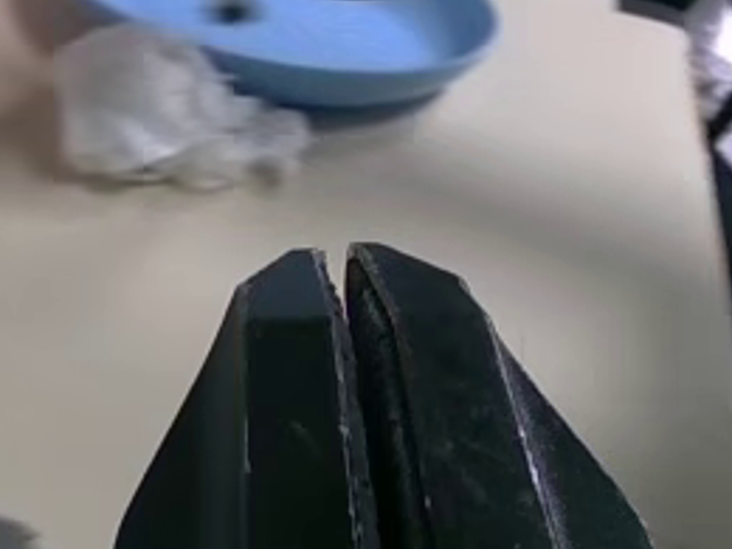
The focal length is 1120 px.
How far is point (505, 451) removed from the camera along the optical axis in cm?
6.9

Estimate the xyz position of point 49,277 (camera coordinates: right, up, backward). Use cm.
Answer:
(-8.7, -0.1, -29.7)

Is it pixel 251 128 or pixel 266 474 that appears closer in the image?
pixel 266 474

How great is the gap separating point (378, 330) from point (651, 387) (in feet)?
0.858

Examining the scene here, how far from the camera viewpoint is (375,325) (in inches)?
3.13

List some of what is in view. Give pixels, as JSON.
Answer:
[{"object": "light blue plate", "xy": [280, 4]}]

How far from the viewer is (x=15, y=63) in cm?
39.1

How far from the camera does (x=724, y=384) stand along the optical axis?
0.334 meters

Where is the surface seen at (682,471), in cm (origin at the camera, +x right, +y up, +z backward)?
(8.0, -5.0, -30.1)

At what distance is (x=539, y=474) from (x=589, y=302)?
29.0cm

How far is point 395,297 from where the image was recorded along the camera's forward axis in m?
0.082

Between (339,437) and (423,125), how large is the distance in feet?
1.178

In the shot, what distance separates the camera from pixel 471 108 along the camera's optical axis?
446 millimetres

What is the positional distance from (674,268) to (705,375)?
0.180 ft

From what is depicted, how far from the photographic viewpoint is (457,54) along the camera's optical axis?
45.5 centimetres

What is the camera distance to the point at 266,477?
0.213 ft
